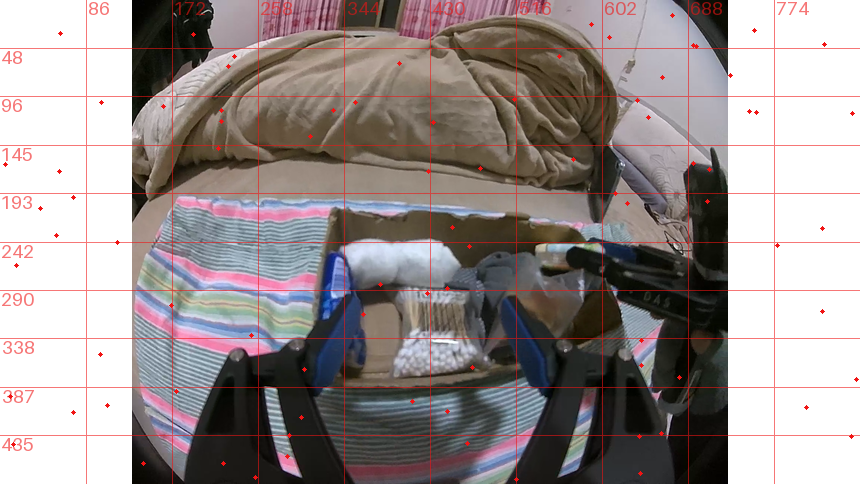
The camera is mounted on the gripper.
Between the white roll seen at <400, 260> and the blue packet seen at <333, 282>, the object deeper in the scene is the white roll.
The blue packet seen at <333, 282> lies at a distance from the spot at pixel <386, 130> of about 29.3cm.
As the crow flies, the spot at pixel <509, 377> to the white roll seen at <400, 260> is 13.8cm.
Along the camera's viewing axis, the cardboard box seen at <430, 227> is 19.1cm out.
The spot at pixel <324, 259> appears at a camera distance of 14.1cm.
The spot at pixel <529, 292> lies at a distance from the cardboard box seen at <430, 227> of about 9.6cm.
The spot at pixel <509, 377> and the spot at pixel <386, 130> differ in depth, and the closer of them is the spot at pixel <509, 377>.
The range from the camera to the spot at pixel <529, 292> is 13.4cm.
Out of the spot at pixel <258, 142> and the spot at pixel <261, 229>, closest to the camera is the spot at pixel <261, 229>.
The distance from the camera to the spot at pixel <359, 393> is 14.0cm.
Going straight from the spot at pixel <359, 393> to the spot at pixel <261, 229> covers 20.0cm.
